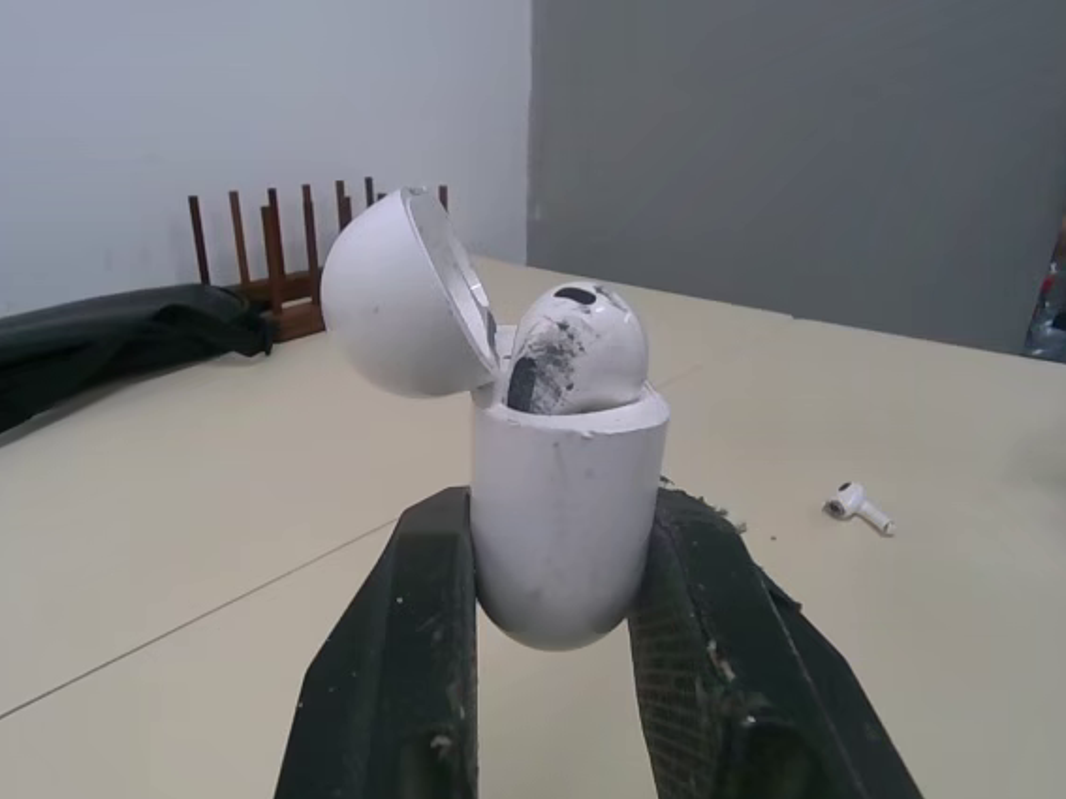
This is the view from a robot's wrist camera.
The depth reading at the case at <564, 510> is 7 centimeters.
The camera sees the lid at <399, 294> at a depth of 7 centimeters.
